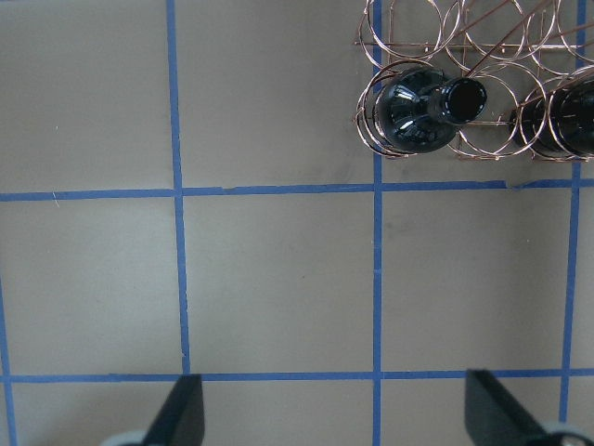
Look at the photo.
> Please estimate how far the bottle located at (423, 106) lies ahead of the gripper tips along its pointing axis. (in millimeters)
181
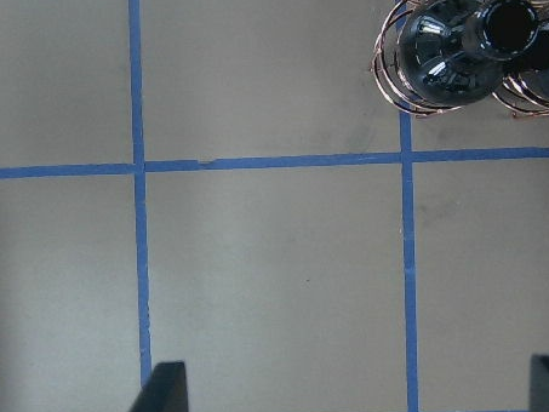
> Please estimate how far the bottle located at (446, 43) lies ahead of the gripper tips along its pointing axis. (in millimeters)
182
